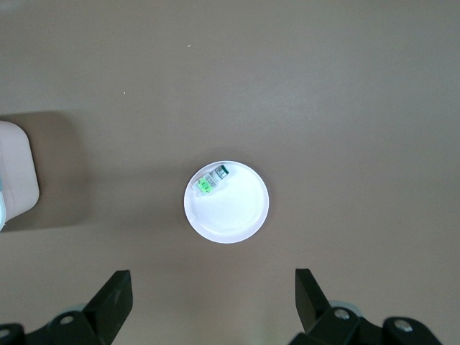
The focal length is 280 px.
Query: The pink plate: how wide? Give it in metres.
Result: Roughly 0.186m
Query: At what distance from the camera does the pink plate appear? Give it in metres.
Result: Roughly 0.622m
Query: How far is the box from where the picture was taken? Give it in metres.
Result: Roughly 0.534m
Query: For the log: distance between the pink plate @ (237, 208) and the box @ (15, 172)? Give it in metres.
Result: Roughly 0.448m
